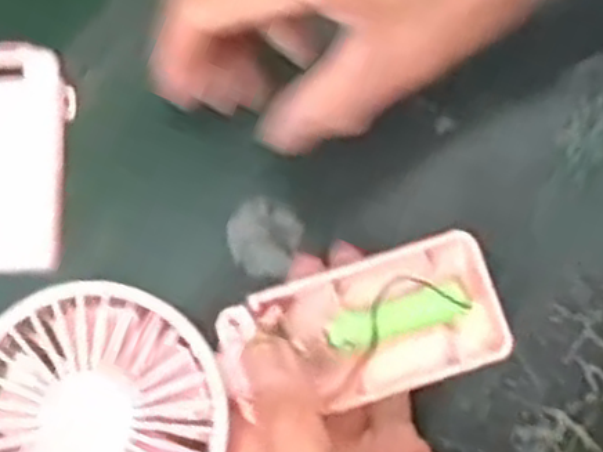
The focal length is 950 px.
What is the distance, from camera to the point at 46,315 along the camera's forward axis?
317 millimetres

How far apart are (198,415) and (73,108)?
6.02 inches

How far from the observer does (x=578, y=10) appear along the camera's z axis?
426 millimetres

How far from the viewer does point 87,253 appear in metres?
0.400

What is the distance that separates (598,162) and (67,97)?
22.7cm

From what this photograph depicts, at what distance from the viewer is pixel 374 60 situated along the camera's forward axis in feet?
1.013

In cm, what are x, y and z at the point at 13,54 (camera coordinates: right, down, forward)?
(-12.3, -7.3, 39.3)

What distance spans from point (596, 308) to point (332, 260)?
12.1 cm

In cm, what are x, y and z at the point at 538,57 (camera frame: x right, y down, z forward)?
(10.3, -7.4, 42.6)

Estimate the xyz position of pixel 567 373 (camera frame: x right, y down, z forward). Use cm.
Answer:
(10.4, 5.8, 39.6)

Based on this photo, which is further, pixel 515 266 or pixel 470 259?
pixel 515 266

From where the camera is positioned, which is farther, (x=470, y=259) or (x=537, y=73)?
(x=537, y=73)

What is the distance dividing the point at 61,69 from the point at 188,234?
0.294 feet

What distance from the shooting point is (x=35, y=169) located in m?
0.389

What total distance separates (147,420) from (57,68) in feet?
0.543

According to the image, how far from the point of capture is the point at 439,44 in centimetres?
30.5

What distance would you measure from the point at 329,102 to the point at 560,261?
14.2 centimetres

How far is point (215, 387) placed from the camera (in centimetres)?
31.7

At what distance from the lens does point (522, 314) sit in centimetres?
40.3

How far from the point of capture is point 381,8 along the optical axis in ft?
0.978
